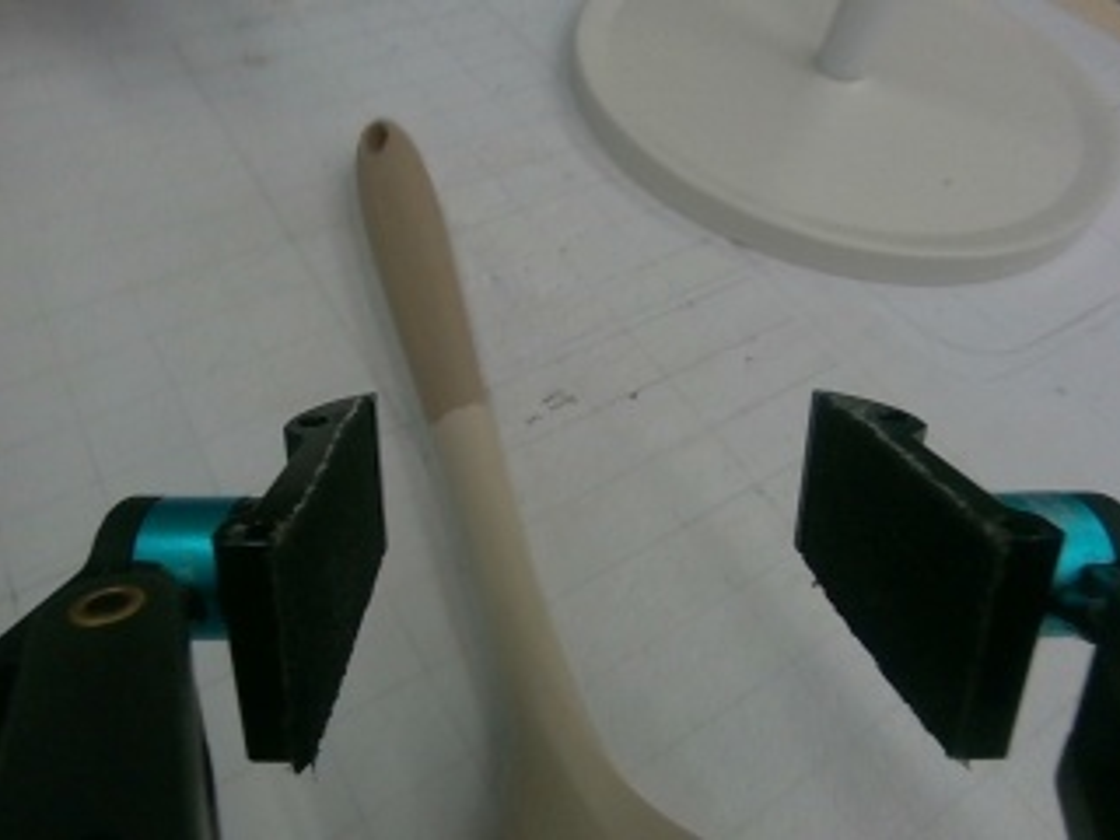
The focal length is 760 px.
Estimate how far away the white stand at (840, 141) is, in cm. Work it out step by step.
Actual size: about 19.3 cm
Edges: (603, 141), (1114, 141)
Size in pixels = 1114 - 603 = 511 px
Distance from the camera = focal length * actual size / size in pixels = 760 * 19.3 / 511 = 28.7 cm
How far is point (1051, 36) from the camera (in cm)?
34.5
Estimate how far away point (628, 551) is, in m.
0.182
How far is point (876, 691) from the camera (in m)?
0.167
